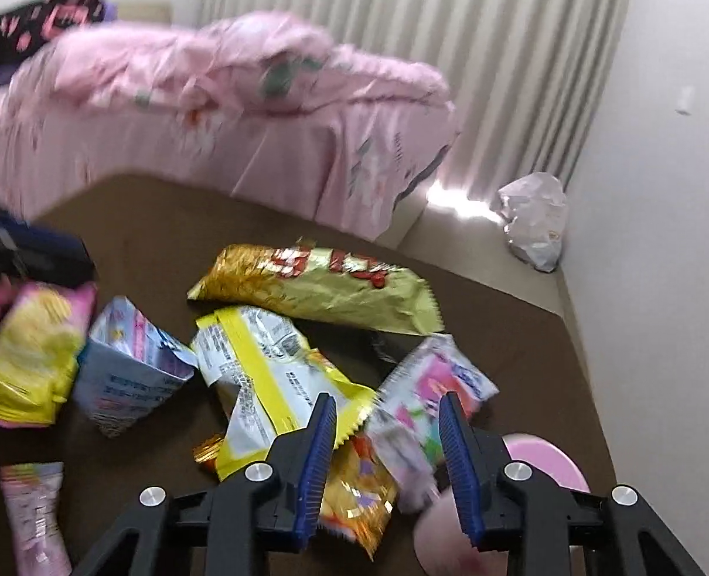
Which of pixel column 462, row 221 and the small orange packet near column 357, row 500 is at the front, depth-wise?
small orange packet near column 357, row 500
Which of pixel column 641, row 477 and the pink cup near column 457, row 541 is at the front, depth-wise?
pink cup near column 457, row 541
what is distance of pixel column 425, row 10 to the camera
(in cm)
160.9
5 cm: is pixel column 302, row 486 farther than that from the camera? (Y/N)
Y
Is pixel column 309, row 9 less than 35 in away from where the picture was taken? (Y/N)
N
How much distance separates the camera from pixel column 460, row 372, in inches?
7.5
